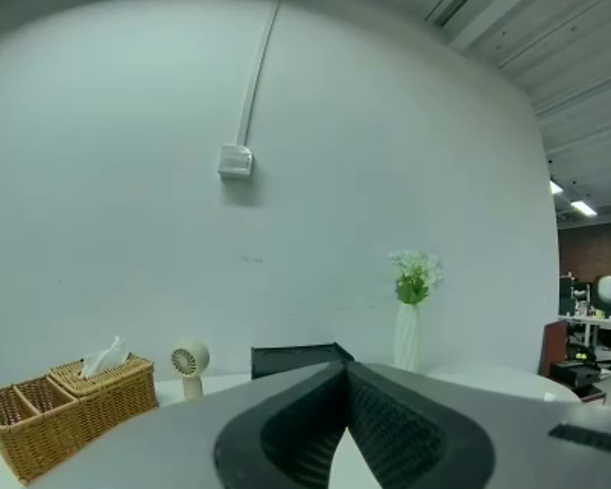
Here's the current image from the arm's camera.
1. please estimate depth for pixel (x=398, y=167)
Answer in cm. Roughly is fine. Return JSON.
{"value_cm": 78}
2. please estimate depth for pixel (x=284, y=76)
Answer in cm. Roughly is fine. Return JSON.
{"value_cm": 74}
3. please estimate depth for pixel (x=262, y=368)
Answer in cm. Roughly is fine. Return JSON.
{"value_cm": 49}
